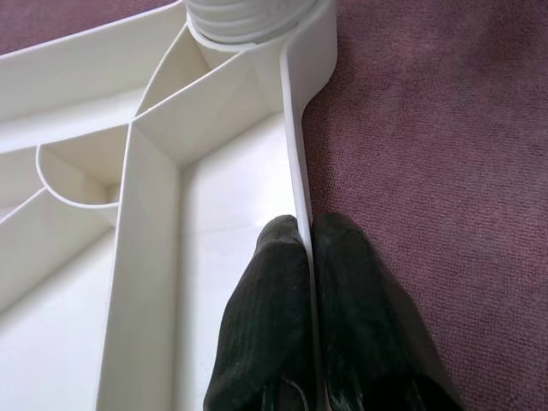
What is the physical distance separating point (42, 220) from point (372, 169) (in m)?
0.133

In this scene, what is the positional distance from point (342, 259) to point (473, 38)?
0.413ft

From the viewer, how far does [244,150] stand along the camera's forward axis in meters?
0.147

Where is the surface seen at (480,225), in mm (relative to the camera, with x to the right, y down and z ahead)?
(63, 6, 108)

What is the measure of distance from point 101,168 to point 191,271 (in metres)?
0.065

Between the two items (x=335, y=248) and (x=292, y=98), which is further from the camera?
(x=292, y=98)

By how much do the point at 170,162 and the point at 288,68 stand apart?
0.067 metres

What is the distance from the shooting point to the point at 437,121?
128mm

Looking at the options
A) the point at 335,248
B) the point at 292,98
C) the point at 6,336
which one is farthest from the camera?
the point at 6,336

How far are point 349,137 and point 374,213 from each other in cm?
3.3

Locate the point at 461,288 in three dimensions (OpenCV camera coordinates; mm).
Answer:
(54, 25, 101)

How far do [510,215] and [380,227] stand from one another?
1.53 inches

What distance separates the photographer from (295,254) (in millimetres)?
71

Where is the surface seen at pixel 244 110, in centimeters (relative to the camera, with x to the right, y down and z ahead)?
(-1.3, -3.8, 14.3)

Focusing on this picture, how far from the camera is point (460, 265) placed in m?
0.104

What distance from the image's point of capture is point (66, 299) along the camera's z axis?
0.151 metres

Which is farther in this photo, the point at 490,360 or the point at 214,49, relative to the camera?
the point at 214,49

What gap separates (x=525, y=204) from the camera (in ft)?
0.351

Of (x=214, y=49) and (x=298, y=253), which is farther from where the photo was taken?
(x=214, y=49)

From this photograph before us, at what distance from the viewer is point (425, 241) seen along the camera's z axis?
111 mm

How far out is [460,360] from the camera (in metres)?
0.094

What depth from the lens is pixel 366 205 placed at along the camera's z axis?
0.402ft

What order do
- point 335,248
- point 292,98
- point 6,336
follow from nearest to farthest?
point 335,248, point 292,98, point 6,336
